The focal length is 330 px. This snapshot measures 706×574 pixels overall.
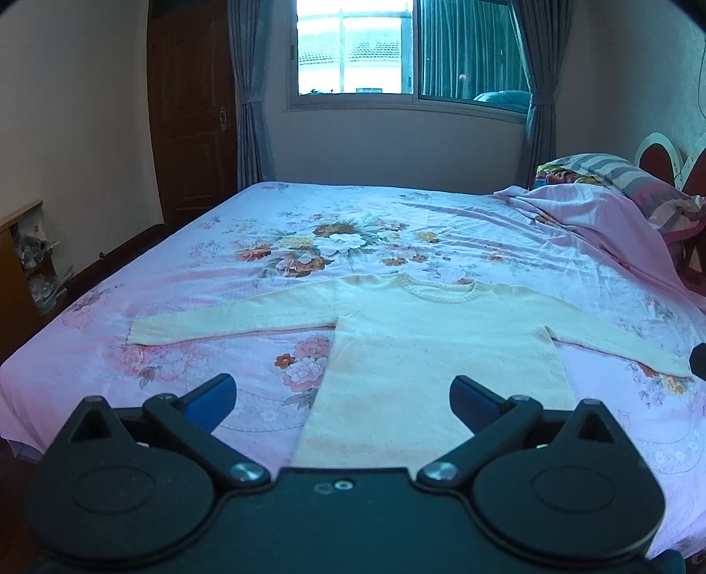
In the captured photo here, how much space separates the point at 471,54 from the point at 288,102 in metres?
1.339

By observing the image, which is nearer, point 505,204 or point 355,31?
point 505,204

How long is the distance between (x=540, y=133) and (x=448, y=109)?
61.3 centimetres

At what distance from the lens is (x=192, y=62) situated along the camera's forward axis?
179.2 centimetres

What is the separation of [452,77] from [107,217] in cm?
273.7

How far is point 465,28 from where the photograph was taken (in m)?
1.593

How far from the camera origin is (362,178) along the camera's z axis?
81.05 inches

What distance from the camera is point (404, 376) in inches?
17.20

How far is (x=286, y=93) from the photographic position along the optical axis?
1.886m

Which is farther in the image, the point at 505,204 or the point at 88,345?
the point at 505,204

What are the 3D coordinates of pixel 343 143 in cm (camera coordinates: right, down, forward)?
(-0.5, -101.2, 197.8)

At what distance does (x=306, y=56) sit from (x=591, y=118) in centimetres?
200.8

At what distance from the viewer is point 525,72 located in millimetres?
1452

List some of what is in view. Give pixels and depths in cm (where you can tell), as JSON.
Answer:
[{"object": "rumpled pink blanket", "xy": [587, 212], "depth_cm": 80.3}, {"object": "wooden shelf", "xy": [22, 274]}, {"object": "pink floral sheet", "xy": [318, 247], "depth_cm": 81.3}, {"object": "small cream long-sleeved sweater", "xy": [437, 336], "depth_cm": 51.0}]

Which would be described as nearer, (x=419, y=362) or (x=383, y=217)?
(x=419, y=362)

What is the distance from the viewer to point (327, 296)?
2.036ft

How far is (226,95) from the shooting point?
190.2 cm

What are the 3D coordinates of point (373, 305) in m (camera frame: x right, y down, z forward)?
(0.051, 0.011, 0.589)
